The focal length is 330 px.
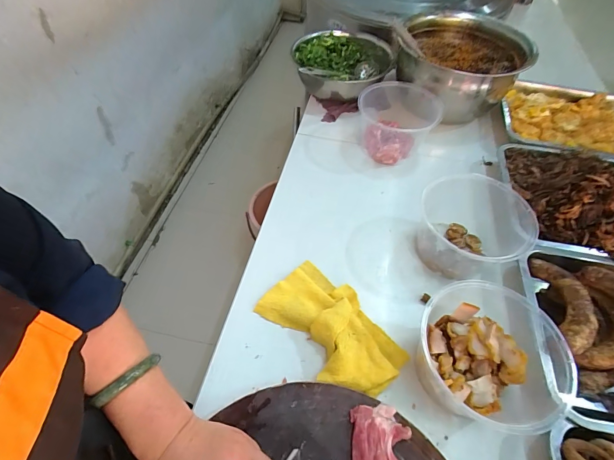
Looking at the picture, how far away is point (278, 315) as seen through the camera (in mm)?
499

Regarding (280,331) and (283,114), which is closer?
(280,331)

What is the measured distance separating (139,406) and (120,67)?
46.89 inches

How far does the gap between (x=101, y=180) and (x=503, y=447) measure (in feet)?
4.42

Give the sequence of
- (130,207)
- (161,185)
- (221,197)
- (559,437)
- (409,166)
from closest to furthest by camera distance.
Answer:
(559,437) < (409,166) < (130,207) < (161,185) < (221,197)

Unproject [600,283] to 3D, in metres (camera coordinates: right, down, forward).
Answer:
(0.430, 0.078, 0.480)

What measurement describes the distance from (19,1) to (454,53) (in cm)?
105.4

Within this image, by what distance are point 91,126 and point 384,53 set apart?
968 mm

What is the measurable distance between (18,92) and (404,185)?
97.7 centimetres

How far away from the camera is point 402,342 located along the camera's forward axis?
49.9 centimetres

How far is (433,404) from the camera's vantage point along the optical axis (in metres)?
0.43

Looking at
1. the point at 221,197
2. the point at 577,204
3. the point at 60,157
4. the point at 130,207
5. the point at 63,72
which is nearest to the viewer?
the point at 577,204

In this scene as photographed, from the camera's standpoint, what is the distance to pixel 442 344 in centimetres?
43.5

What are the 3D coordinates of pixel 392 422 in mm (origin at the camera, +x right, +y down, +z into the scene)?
(100, 226, 386)

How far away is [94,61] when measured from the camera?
1.02m

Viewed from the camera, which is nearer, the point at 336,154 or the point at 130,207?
the point at 336,154

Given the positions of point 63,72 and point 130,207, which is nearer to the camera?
point 63,72

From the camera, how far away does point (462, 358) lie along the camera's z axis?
1.436 ft

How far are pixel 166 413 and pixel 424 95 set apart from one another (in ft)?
2.54

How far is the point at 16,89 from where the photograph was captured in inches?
32.28

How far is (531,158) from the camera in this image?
26.17 inches

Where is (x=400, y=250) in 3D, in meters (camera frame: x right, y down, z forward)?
(0.166, 0.036, 0.582)

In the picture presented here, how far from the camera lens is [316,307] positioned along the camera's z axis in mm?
499
